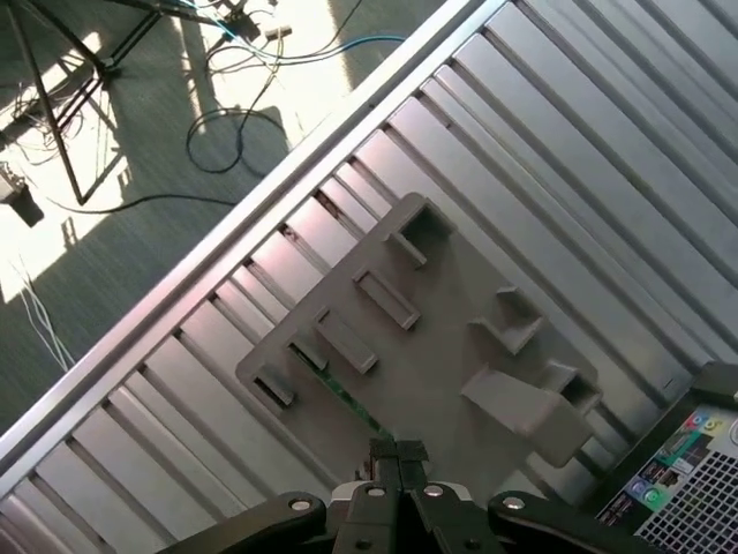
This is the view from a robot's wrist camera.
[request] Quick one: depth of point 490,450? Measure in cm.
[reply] around 36.3 centimetres
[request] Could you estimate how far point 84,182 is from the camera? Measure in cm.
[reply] around 119.4 centimetres
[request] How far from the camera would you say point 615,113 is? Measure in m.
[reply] around 0.383 metres
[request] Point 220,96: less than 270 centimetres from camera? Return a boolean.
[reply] true
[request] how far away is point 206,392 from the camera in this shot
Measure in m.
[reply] around 0.364 metres
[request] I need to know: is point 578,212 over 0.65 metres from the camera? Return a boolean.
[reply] false
